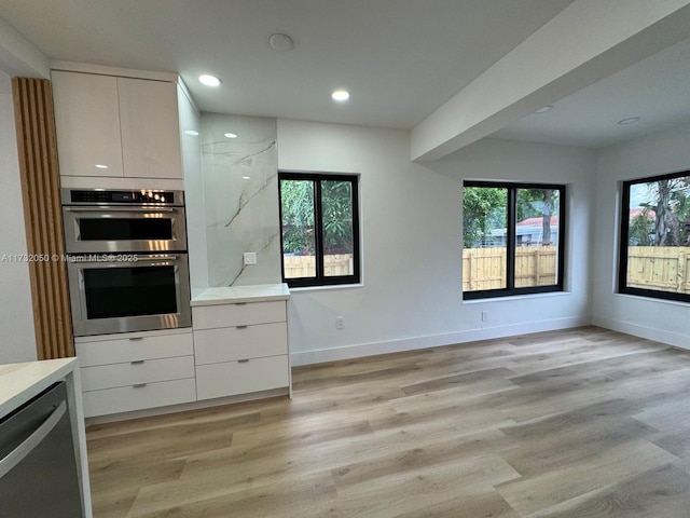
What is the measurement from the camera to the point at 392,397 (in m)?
2.41

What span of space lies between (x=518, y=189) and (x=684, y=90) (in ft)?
5.41

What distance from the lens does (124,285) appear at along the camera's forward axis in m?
2.08

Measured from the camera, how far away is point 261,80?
7.15 ft

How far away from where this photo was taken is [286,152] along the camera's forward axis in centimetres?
292

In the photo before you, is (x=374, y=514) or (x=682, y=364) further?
(x=682, y=364)

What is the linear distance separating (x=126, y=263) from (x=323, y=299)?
5.84 ft

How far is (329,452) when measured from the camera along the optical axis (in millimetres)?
1796

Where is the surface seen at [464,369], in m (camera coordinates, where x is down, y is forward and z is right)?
(1.13, 2.88, 1.22)

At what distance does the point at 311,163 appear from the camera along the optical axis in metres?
2.99

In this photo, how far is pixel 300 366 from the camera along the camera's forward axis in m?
3.07

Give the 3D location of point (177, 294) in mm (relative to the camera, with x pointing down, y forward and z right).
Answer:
(269, 2162, -1288)

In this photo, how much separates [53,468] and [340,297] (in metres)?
2.43

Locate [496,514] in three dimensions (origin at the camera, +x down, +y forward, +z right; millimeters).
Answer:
(1246, 1375, 740)

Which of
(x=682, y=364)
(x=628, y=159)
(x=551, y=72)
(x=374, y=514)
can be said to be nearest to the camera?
(x=374, y=514)

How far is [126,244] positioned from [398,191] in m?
2.62

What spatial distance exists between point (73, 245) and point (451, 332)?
3773 millimetres

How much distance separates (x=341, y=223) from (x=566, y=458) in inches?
104

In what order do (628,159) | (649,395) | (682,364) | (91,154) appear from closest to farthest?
1. (91,154)
2. (649,395)
3. (682,364)
4. (628,159)

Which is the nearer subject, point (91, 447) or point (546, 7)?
point (546, 7)

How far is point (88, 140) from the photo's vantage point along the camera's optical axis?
1.98 m

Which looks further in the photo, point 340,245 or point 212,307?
point 340,245

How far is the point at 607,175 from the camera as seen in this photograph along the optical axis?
3.93 meters
